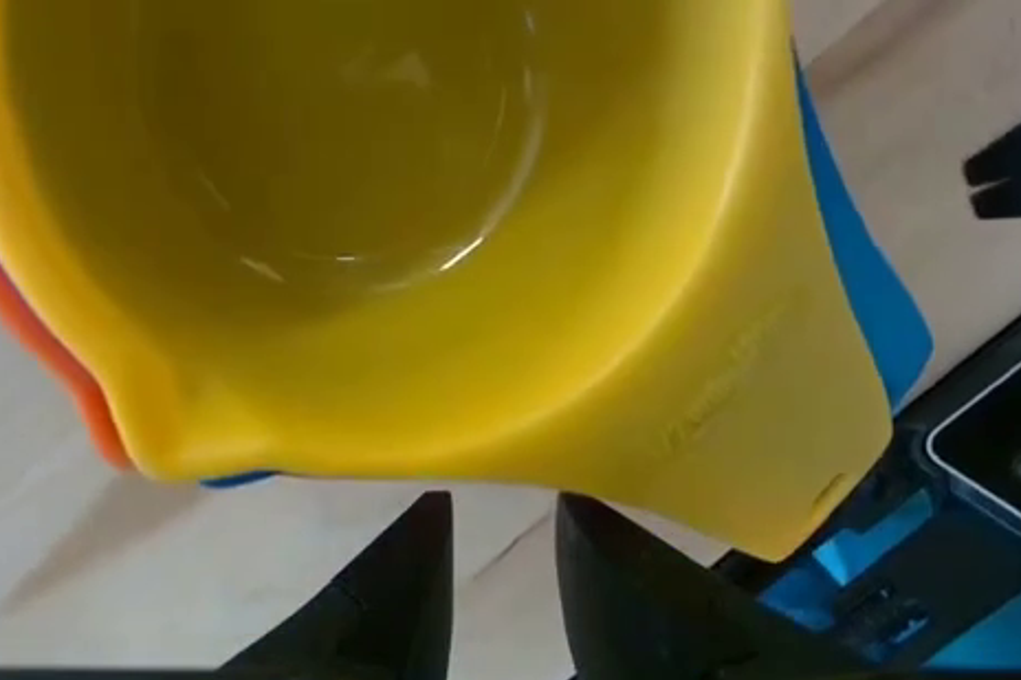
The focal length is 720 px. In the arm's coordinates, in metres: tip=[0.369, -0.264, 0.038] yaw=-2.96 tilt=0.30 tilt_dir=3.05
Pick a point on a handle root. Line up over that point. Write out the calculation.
Handle root: at (707, 474)
Where the gripper would land: (436, 409)
Error right in the image ≈ 0.020 m
Error up in the image ≈ 0.016 m (as if seen from straight overhead; perspective puts the point's pixel below the landing spot)
Image right, in the arm's axes = (cos(yaw), sin(yaw)) = (cos(-2.96), sin(-2.96)) = (-0.984, -0.181)
Image up, in the arm's axes = (-sin(yaw), cos(yaw)) = (0.181, -0.984)
Move = error right × image right + error up × image up = 0.020 × (-0.984, -0.181) + 0.016 × (0.181, -0.984) = (-0.017, -0.019) m
Goal = tip + move = (0.369, -0.264) + (-0.017, -0.019) = (0.352, -0.283) m
Distance to move = √((-0.017)² + (-0.019)²) = 0.025 m
Lined up before the move (within 0.02 m)? 0.025 ≥ 0.02, so no
